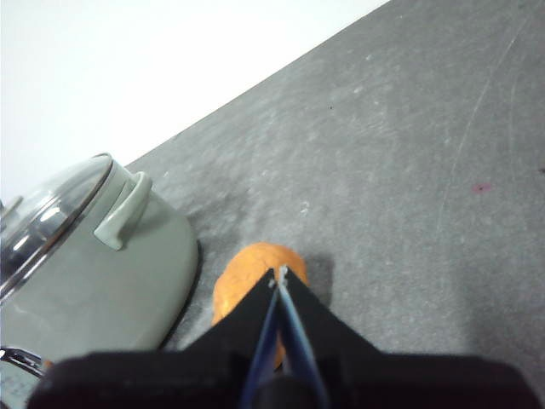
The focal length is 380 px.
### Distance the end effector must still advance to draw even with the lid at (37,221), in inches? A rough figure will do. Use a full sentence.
In the gripper's forward direction, the gap from the tips to the lid at (37,221) measures 7 in.

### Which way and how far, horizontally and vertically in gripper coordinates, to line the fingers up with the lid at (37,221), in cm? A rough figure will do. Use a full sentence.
The alignment correction needed for the lid at (37,221) in the tool frame is 20 cm to the left and 6 cm down.

